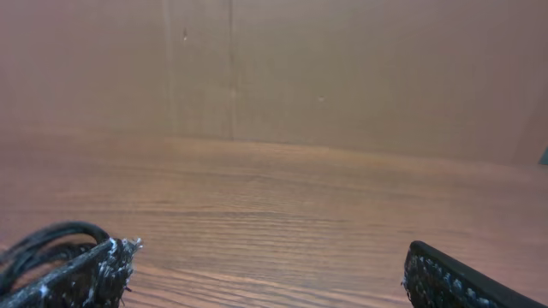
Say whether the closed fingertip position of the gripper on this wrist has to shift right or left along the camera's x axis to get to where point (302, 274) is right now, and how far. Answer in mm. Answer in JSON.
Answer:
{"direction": "right", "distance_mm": 35}

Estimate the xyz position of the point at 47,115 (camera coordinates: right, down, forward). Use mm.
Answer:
(-569, -94, 699)

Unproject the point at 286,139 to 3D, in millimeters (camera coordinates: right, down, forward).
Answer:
(34, -29, 638)

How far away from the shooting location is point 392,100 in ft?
1.87

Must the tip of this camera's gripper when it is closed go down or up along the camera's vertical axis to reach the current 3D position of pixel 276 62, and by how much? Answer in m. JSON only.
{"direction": "up", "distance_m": 0.221}

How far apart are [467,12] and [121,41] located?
68.3 centimetres

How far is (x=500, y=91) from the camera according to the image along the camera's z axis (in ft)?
1.75

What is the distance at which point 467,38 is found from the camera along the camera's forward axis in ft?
1.65

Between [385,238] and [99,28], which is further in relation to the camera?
[99,28]

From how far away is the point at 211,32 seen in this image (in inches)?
22.21

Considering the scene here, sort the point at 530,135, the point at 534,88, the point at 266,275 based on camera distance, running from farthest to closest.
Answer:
the point at 530,135, the point at 534,88, the point at 266,275

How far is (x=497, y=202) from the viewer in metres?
0.45

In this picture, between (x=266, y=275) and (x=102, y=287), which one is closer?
(x=102, y=287)

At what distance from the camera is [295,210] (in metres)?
0.42

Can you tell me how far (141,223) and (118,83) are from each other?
1.322 ft

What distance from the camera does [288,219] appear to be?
0.40 m

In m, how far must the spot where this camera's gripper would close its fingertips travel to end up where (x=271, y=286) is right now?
0.23

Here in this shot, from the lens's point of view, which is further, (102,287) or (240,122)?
(240,122)

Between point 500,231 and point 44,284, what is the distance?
49.8 cm

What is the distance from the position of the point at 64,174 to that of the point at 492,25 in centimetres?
81.0

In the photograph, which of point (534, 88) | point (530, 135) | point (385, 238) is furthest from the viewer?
point (530, 135)

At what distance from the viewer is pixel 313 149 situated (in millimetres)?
617

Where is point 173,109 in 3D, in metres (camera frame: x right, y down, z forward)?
(-0.228, -0.101, 0.644)

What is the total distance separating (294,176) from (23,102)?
71.3cm

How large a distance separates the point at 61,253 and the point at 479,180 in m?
0.66

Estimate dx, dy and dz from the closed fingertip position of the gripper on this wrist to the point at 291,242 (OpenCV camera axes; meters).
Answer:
(0.026, 0.080, 0.261)

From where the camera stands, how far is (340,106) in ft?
1.93
